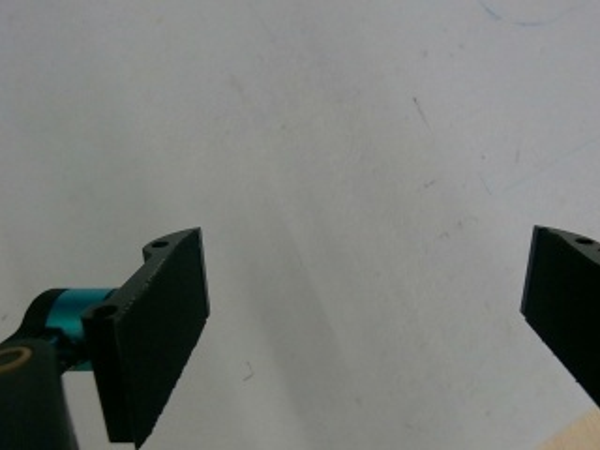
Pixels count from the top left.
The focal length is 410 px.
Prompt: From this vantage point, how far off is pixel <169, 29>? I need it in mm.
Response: About 205 millimetres

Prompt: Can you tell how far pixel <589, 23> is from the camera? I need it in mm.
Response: About 229 millimetres

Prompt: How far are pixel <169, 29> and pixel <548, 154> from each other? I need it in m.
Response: About 0.213 metres

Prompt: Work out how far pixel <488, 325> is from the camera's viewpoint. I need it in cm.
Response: About 20.7 centimetres

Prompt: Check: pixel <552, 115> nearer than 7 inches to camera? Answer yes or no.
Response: No

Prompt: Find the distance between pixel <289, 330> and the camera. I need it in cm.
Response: About 19.9 centimetres

